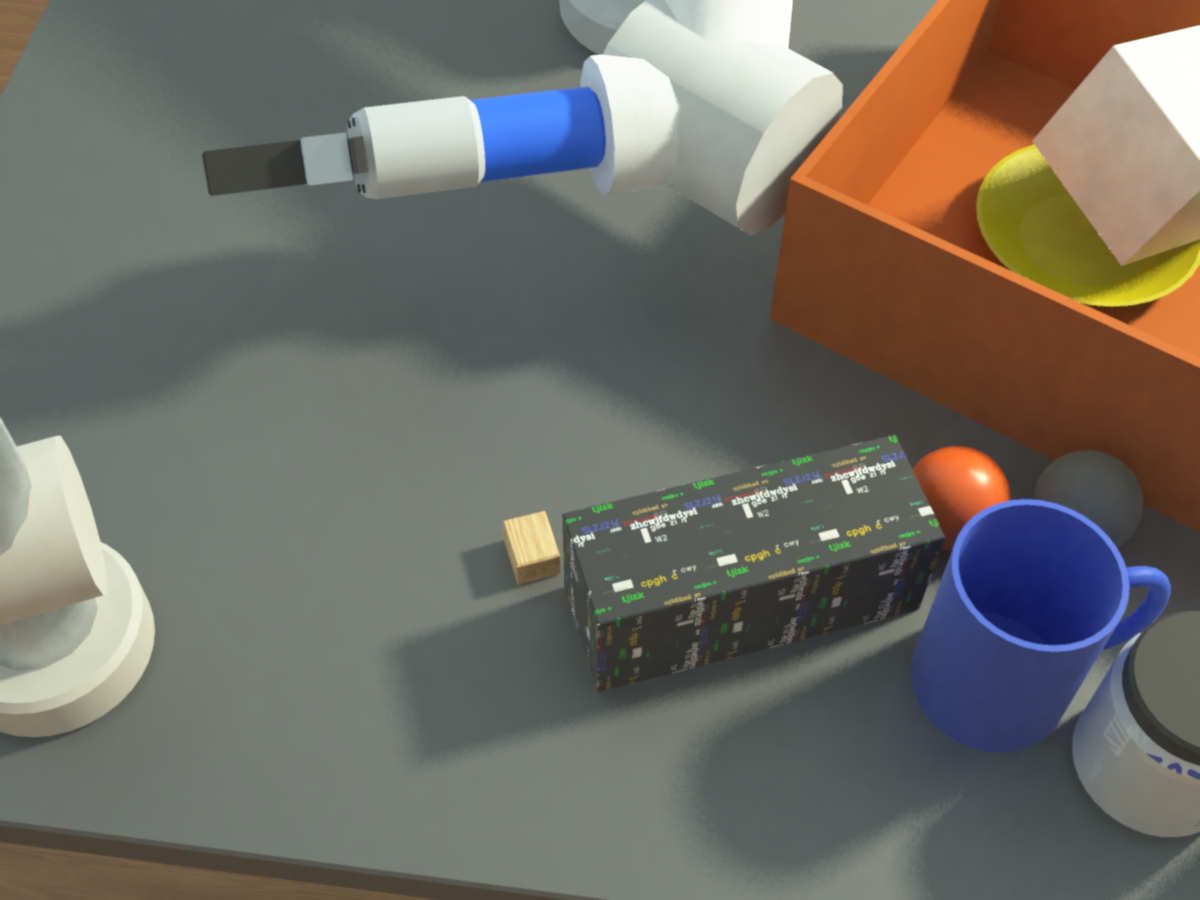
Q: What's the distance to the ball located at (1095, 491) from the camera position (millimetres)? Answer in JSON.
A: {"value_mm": 799}
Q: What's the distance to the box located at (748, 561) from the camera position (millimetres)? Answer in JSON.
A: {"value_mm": 750}
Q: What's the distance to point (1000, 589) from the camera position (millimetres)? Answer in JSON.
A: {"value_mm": 793}
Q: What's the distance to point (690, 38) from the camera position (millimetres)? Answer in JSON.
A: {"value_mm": 844}
